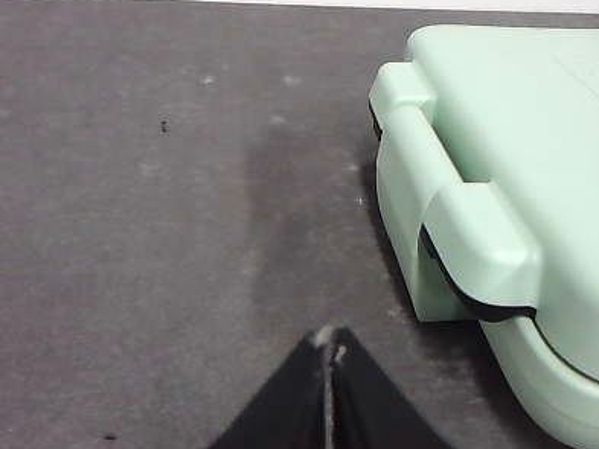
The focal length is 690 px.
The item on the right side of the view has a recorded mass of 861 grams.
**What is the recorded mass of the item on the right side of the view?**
861 grams

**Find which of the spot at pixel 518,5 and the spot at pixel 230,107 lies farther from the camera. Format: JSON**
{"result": "spot at pixel 518,5"}

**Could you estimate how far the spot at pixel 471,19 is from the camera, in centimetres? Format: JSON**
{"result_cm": 69.2}

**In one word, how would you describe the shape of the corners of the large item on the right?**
Rounded

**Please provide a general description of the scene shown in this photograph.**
A pale green, hard-shelled object with rounded edges and a handle rests on the right side of a dark, slightly marked surface. The dark tips of a gripper are visible at the bottom of the view, and most of the remaining surface is empty.

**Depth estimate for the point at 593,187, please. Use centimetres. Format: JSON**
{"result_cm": 24.7}

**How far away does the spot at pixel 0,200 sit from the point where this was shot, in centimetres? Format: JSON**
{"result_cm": 37.9}

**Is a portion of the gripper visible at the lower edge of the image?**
Yes, a portion of the gripper is visible there.

